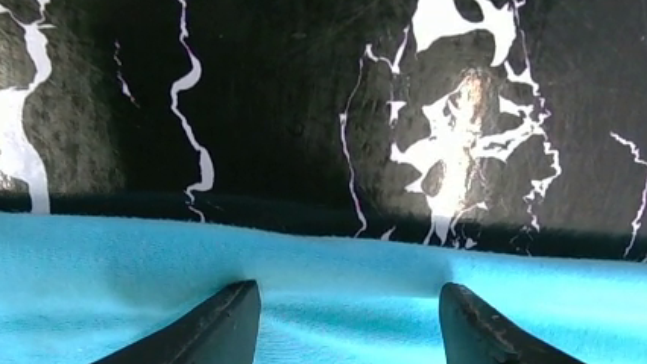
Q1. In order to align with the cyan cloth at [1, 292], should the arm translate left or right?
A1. left

